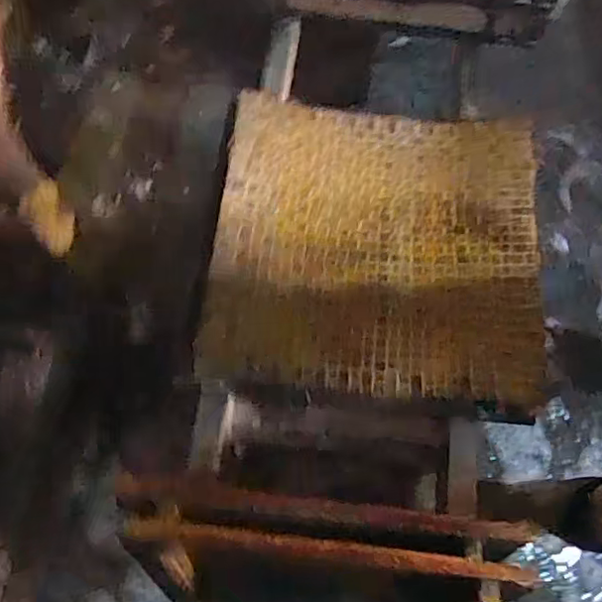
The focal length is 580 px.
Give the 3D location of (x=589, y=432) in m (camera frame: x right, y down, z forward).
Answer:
(0.616, 0.281, 1.200)

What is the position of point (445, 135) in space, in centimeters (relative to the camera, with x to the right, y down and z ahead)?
(24.7, -28.0, 97.3)

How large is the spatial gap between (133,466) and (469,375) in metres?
0.70

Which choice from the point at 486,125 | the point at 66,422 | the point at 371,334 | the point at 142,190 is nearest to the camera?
the point at 371,334

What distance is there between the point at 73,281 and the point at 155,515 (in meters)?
0.53

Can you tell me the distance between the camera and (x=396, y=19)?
1076mm

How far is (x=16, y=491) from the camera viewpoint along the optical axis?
103.7cm

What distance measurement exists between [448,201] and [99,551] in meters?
0.90

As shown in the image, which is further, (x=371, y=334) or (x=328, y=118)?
(x=328, y=118)

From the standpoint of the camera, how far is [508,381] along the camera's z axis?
790 mm

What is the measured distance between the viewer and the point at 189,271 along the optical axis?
1160mm

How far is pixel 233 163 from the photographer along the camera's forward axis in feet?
2.97

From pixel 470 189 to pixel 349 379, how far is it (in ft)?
1.23

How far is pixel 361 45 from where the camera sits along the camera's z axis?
1.58 metres

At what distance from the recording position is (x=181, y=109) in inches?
65.56

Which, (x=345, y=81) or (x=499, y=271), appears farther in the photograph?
(x=345, y=81)

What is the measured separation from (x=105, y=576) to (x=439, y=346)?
772 mm

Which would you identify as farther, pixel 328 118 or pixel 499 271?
pixel 328 118

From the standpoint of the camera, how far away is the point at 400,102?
64.22 inches

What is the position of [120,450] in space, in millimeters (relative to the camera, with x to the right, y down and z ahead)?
(-352, 294, 1146)

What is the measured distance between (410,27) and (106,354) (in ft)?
2.77

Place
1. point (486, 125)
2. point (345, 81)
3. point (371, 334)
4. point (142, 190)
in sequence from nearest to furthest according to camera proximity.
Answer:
point (371, 334) → point (486, 125) → point (142, 190) → point (345, 81)

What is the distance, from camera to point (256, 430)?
0.85 m
